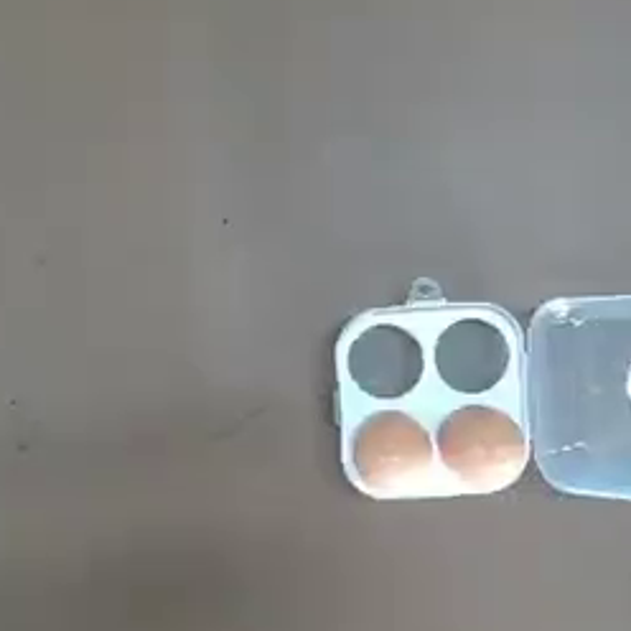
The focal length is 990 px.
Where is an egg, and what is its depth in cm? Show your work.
Position in the image: (479, 438)
Endpoints: (452, 414), (515, 477)
Span in pixels = √((515 - 452)² + (477 - 414)²) = 89 px
Real span ≈ 4.7 cm
Depth = focal length × real span / span in pixels = 990 × 4.7 / 89 = 52.3 cm
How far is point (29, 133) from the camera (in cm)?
55.7
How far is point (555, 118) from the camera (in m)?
0.552
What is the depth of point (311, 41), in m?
0.550
